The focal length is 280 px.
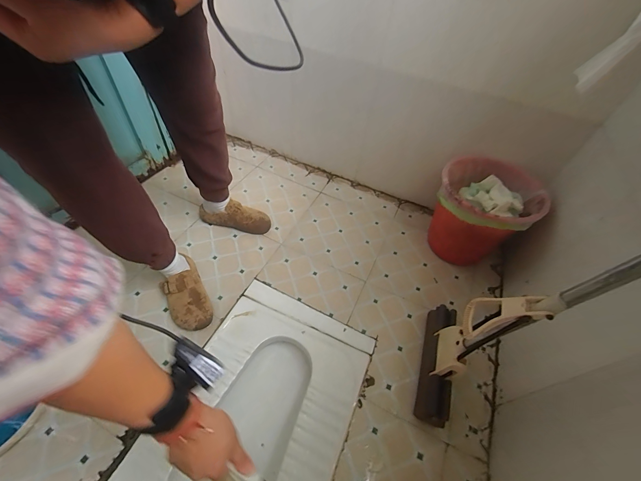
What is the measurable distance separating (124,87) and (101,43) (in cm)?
74.5

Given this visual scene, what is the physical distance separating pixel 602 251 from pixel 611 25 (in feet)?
1.385

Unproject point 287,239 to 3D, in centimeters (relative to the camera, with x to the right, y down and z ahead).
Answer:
(-11.1, -0.2, 93.0)

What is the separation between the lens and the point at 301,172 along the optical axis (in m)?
1.168

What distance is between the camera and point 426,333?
2.372ft

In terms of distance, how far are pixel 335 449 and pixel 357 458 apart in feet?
0.153

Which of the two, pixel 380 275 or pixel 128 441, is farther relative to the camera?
pixel 380 275

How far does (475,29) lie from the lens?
26.63 inches

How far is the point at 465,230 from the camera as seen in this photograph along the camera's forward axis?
799 mm

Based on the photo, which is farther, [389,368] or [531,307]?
[389,368]

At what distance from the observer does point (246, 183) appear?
1091 mm

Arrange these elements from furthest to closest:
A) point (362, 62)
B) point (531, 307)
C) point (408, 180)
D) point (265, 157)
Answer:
point (265, 157)
point (408, 180)
point (362, 62)
point (531, 307)

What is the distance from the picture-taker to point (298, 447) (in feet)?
1.879

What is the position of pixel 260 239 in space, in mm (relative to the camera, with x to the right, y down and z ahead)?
(-198, -3, 921)

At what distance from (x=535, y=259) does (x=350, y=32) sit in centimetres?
81.2

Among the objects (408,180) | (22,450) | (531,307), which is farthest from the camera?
(408,180)

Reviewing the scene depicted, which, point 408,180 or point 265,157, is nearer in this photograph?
point 408,180

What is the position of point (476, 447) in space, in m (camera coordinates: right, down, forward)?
(0.327, 0.433, 0.583)

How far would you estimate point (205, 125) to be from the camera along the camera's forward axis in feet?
2.064

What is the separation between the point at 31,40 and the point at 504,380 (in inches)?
40.54

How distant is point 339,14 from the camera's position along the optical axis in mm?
774

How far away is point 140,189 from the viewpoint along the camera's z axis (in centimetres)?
54.5

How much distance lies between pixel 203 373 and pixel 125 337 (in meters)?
0.098
